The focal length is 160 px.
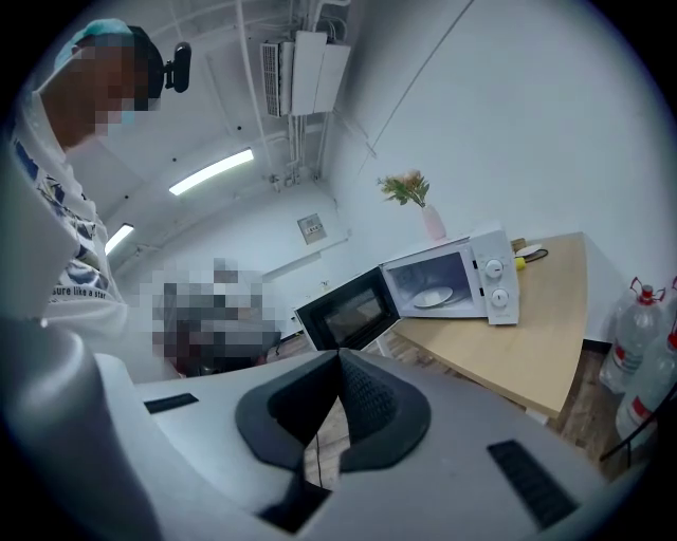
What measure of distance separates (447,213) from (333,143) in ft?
7.162

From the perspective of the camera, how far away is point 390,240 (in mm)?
2012

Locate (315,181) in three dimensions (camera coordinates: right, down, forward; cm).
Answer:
(-54.4, -199.1, 323.6)

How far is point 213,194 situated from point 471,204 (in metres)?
3.534

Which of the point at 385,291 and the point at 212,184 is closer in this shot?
the point at 385,291

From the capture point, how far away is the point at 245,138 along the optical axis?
1.566 m

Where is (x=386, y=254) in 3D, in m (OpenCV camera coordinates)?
(0.660, -0.243, 2.222)

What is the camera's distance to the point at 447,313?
17.66 inches

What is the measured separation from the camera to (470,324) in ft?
1.247

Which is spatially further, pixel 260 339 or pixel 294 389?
pixel 260 339

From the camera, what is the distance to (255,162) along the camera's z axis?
81.43 inches

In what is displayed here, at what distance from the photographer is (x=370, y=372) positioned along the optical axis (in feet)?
0.241

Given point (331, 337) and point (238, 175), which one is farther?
point (238, 175)

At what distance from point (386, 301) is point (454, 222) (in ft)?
3.223

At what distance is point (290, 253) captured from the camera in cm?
302.8

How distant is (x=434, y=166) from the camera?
0.995m

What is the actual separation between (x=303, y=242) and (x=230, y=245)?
1.460m
